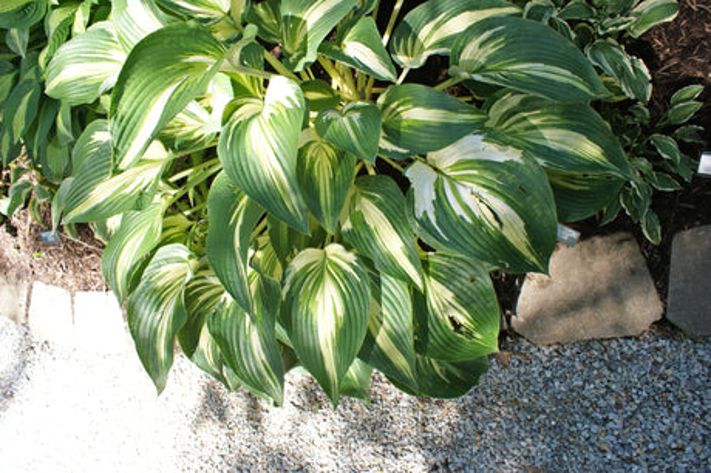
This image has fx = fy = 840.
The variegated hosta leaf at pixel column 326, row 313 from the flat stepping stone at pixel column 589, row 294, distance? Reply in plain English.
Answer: As the crow flies, the variegated hosta leaf at pixel column 326, row 313 to the flat stepping stone at pixel column 589, row 294 is 0.52 m.
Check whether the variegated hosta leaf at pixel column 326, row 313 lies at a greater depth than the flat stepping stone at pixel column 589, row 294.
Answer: Nope
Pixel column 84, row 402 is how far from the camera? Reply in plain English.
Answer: The camera sees pixel column 84, row 402 at a depth of 1.71 m.
